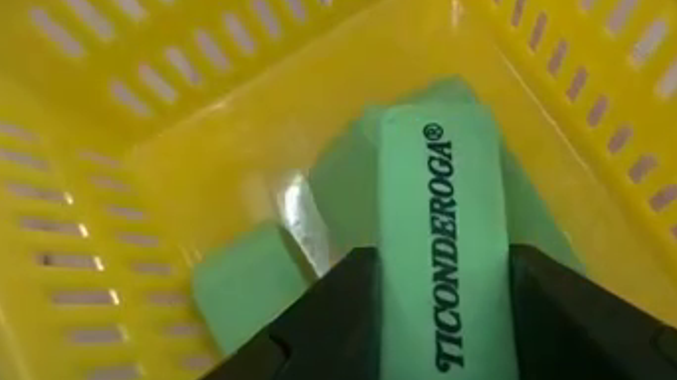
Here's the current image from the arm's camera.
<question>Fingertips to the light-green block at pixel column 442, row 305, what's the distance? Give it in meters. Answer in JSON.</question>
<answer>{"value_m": 0.013}</answer>
